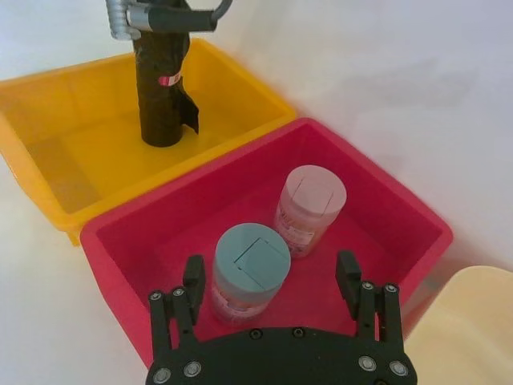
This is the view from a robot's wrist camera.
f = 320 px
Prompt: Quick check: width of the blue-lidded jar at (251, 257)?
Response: 48 millimetres

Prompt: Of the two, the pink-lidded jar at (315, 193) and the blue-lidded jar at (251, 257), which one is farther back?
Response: the pink-lidded jar

